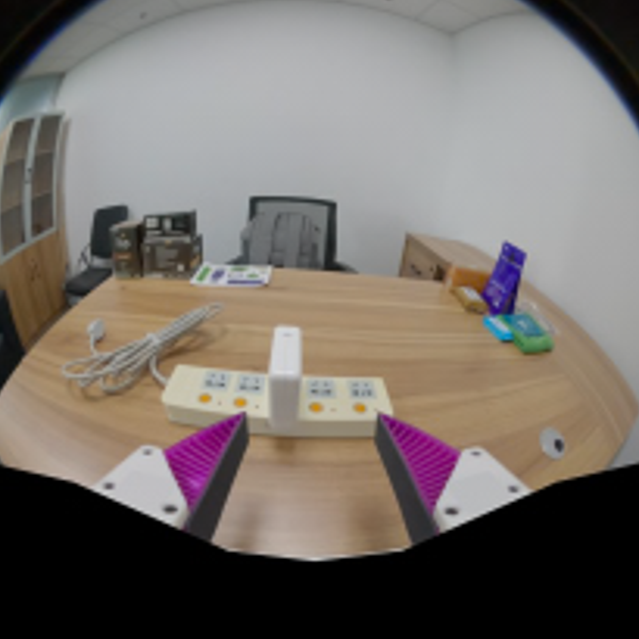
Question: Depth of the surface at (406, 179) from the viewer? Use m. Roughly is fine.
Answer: 1.6 m

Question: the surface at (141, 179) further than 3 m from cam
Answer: no

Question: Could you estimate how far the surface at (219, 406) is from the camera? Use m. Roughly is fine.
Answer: 0.3 m

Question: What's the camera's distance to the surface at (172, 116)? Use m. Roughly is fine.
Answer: 1.2 m

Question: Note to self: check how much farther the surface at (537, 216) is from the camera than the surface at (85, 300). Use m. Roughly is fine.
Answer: 0.4 m

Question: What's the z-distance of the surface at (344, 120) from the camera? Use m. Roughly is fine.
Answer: 1.4 m

